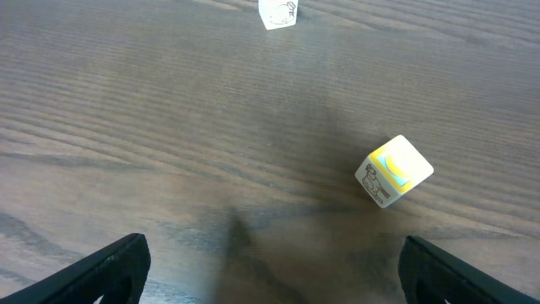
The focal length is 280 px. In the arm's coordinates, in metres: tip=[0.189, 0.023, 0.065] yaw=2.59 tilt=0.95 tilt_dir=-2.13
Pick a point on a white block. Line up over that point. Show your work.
White block: pixel (394, 169)
Where the gripper would land: (267, 270)
Gap right in the picture ≈ 0.074 m
Gap up in the picture ≈ 0.054 m
Picture right, in the arm's axes = (cos(yaw), sin(yaw)) = (cos(2.59), sin(2.59)) = (-0.852, 0.524)
Picture up, in the arm's axes = (-sin(yaw), cos(yaw)) = (-0.524, -0.852)
Move = gap right × picture right + gap up × picture up = 0.074 × (-0.852, 0.524) + 0.054 × (-0.524, -0.852) = (-0.091, -0.007) m
New position = tip + move = (0.189, 0.023) + (-0.091, -0.007) = (0.098, 0.016) m
Distance to move = √((-0.091)² + (-0.007)²) = 0.091 m
Lined up before moving (within 0.02 m)? 0.091 ≥ 0.02, so no
